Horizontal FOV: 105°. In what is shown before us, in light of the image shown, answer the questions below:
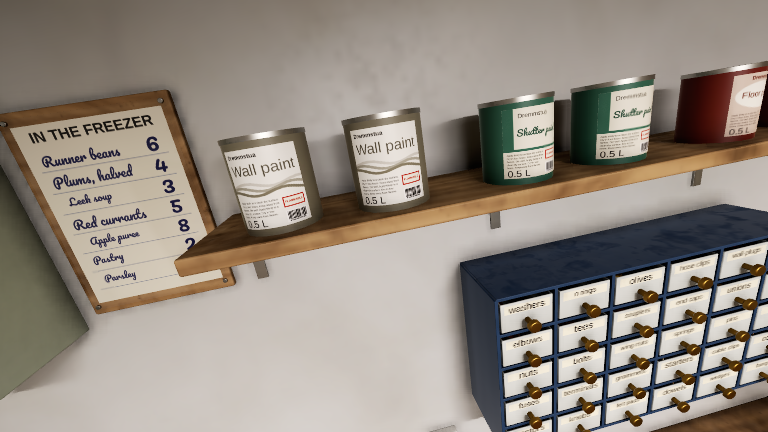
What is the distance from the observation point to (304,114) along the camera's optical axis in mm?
497

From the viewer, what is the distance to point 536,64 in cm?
53.2

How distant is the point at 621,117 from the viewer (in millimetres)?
402

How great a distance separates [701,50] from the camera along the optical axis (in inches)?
22.49

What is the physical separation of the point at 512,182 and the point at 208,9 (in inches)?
20.00

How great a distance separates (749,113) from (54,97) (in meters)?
1.012

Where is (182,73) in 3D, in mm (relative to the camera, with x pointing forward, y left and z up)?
(456, 310, 219)

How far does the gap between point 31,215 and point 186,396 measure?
425mm

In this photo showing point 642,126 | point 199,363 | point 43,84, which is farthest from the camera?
point 199,363

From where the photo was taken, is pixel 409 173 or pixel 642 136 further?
pixel 642 136

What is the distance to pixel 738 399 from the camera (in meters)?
0.887

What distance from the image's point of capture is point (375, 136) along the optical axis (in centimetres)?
35.2

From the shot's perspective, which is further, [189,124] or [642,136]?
[189,124]

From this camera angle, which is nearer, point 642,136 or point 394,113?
point 394,113

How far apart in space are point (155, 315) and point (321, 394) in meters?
0.371

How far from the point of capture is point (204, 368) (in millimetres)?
597

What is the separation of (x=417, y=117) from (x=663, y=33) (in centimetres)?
55.3

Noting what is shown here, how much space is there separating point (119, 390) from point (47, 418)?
0.143 meters

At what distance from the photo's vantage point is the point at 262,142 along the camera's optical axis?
1.097 feet

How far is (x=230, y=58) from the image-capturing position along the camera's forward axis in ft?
1.509

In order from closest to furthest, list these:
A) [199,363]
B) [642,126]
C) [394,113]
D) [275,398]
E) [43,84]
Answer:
[394,113]
[642,126]
[43,84]
[199,363]
[275,398]

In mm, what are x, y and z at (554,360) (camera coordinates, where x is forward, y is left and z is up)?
(529, -304, -258)

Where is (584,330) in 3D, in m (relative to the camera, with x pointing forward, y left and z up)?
(0.520, -0.351, -0.201)
